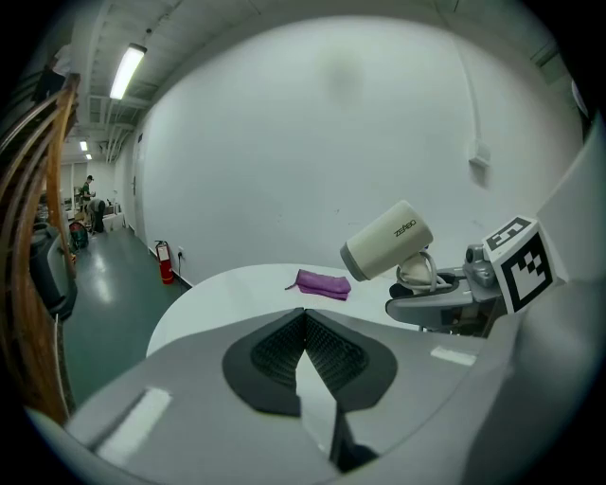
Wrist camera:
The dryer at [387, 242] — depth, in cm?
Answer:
About 16.0 cm from the camera.
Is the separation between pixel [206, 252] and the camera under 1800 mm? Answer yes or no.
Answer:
Yes.
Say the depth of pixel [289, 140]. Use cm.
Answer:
Roughly 56.1 cm.
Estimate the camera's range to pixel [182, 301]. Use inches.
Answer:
Approximately 10.3 in.
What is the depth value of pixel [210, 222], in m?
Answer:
That's 0.851 m.
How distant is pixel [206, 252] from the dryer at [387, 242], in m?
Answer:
roughly 1.132 m
